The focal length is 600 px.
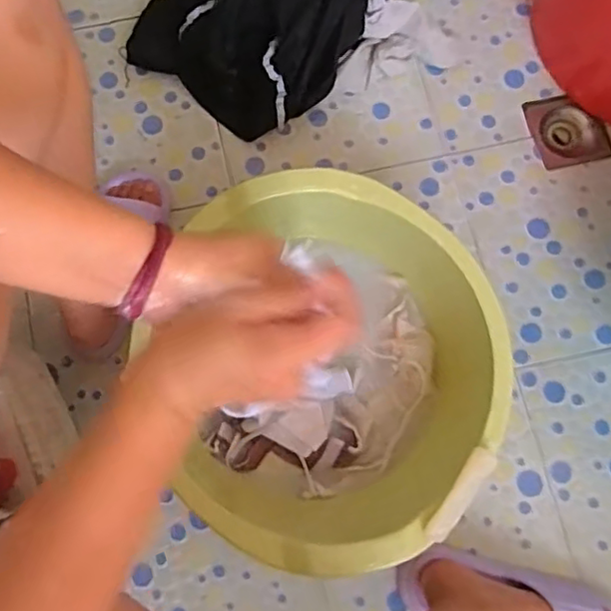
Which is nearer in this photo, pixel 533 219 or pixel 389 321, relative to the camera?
pixel 389 321

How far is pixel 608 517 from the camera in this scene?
2.602ft

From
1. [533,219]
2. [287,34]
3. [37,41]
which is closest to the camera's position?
[37,41]

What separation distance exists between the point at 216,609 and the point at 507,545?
1.158 ft

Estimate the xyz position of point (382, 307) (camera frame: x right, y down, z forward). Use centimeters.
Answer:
(8.8, -0.1, 75.1)

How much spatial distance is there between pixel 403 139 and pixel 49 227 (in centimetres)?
64.3

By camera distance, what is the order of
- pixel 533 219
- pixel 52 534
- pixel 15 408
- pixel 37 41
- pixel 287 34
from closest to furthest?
pixel 52 534, pixel 37 41, pixel 15 408, pixel 287 34, pixel 533 219

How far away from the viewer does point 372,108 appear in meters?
0.854

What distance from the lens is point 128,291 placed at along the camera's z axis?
31.7 centimetres

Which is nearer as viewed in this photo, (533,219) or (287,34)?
(287,34)

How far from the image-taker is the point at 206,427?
2.316 ft

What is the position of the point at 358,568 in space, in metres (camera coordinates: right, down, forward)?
(0.044, 0.238, 0.591)

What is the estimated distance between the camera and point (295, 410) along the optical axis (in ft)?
2.302

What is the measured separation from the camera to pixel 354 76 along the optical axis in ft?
2.736

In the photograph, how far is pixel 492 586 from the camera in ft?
2.378

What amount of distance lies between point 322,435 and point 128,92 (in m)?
0.537

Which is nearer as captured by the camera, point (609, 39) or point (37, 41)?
point (37, 41)

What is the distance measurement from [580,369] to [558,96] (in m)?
0.382

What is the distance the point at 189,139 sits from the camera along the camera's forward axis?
814 millimetres

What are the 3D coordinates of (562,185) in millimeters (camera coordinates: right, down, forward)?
(340, -167, 850)

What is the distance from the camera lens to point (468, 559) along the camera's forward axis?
0.769m

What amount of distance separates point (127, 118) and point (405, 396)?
1.727ft

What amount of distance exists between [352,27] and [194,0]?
0.699 ft
